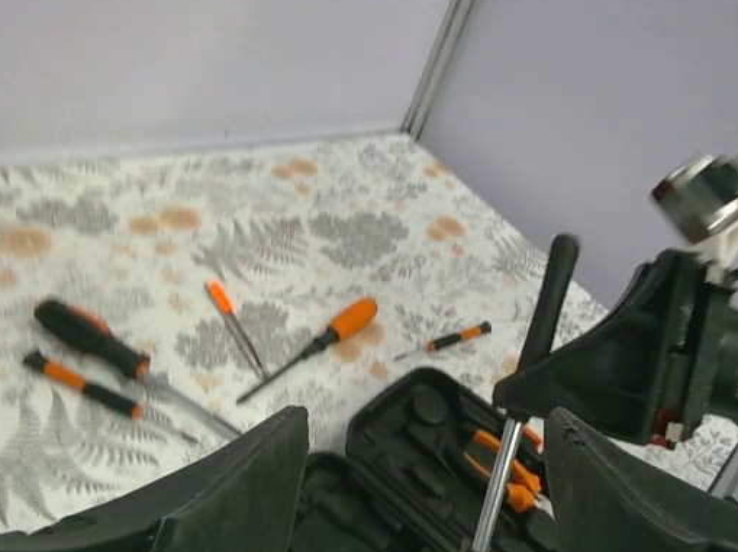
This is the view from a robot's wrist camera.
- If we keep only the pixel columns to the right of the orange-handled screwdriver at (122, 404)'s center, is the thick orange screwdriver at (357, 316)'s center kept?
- Yes
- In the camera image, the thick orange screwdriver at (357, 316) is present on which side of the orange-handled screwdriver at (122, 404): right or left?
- Right
